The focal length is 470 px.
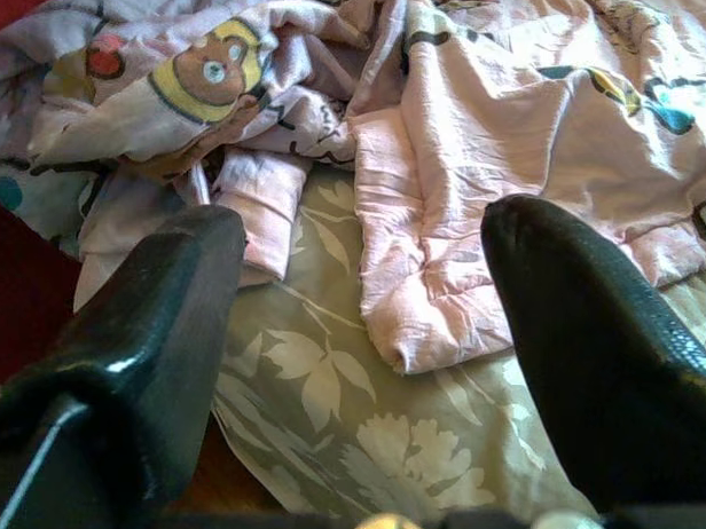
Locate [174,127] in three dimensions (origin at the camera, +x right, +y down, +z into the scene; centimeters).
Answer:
(-10.8, -8.3, 27.4)

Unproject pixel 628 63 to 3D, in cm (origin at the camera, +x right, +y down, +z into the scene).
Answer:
(31.2, -22.8, 50.8)

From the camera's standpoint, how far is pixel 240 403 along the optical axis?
37.6 centimetres

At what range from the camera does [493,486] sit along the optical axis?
259 millimetres

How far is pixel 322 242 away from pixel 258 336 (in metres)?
0.080

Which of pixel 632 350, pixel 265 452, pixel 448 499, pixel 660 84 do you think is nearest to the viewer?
pixel 632 350

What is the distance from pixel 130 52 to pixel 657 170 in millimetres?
385

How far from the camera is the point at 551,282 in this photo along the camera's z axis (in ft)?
0.245

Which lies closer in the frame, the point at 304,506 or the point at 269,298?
the point at 269,298

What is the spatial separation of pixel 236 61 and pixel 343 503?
0.320 meters

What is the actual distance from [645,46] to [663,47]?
2.1 centimetres

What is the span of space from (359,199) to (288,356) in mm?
119

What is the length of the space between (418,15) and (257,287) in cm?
25.3

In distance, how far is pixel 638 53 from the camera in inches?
20.50

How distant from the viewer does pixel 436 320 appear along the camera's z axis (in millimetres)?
273

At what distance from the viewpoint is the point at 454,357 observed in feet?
0.877

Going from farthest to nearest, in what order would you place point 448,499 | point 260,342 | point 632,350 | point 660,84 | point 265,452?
point 660,84
point 265,452
point 260,342
point 448,499
point 632,350

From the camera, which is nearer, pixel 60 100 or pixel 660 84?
pixel 60 100

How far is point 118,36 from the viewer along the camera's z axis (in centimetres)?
31.8

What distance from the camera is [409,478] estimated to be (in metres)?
0.273

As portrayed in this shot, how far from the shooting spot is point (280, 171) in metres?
0.335

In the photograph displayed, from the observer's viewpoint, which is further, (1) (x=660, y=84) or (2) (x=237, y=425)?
(1) (x=660, y=84)

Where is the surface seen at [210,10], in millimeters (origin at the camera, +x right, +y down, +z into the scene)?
(-109, -194, 343)
